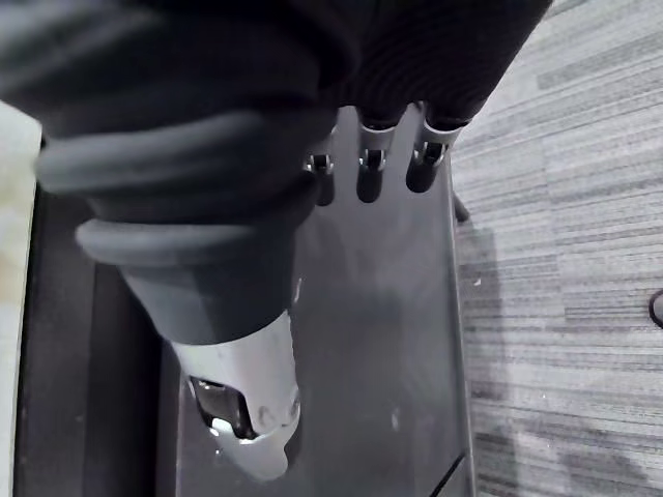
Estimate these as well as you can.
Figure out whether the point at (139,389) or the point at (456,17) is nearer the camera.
Looks like the point at (456,17).

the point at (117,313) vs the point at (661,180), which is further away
The point at (661,180) sits farther back.

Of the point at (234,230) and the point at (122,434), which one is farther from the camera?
The point at (122,434) is further.

